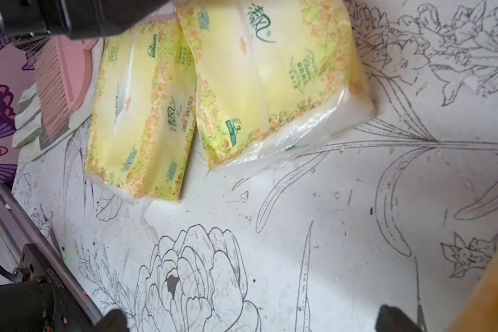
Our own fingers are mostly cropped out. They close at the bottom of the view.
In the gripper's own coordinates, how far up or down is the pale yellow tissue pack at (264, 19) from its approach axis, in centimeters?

7 up

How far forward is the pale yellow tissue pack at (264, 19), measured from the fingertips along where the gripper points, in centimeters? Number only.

12

